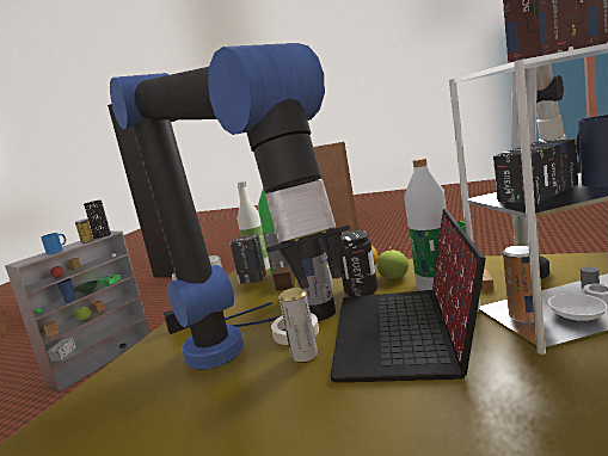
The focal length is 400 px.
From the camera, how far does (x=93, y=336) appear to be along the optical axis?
223.1cm

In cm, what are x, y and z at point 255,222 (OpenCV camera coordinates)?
(-16.0, -1.8, 128.4)

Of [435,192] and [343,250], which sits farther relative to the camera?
[343,250]

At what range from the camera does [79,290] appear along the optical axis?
2.110m

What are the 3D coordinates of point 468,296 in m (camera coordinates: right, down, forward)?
(0.254, 0.106, 0.644)

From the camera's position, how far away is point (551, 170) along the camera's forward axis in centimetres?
69.7

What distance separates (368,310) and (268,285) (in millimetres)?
376

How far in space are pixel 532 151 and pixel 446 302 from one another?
1.028 feet

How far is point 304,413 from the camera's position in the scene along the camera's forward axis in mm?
640

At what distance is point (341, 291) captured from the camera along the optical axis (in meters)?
1.059

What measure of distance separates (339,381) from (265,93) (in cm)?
49.8

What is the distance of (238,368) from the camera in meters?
0.792

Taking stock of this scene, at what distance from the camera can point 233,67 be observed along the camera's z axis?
0.423 meters

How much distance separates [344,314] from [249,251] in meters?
0.416

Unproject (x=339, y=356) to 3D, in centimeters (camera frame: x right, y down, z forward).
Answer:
(6.5, 23.6, 75.4)

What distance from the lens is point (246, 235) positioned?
126.7cm

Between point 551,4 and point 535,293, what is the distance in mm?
436

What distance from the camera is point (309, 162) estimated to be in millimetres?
450

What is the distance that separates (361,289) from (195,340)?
41.2 cm
